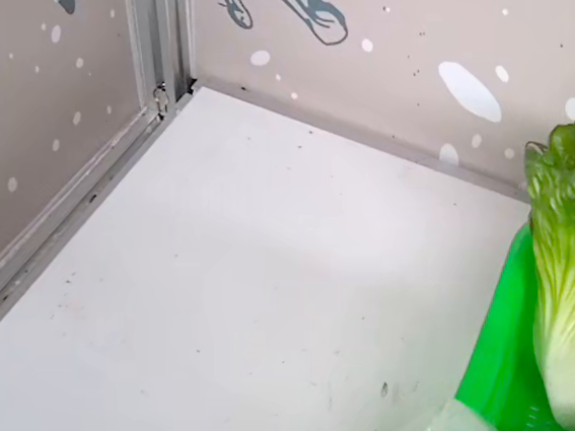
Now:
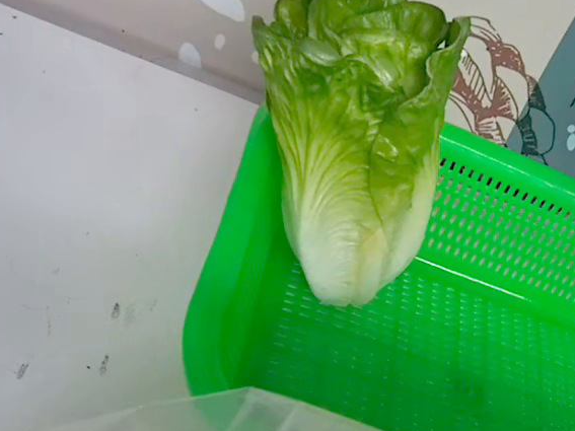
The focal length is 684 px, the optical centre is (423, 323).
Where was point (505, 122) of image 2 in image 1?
out of view
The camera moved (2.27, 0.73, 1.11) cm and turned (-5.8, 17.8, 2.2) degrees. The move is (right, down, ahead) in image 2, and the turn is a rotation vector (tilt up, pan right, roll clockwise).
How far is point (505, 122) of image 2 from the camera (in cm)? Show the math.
Same point in image 1: out of view, so can't triangulate
Depth ≈ 63.1 cm
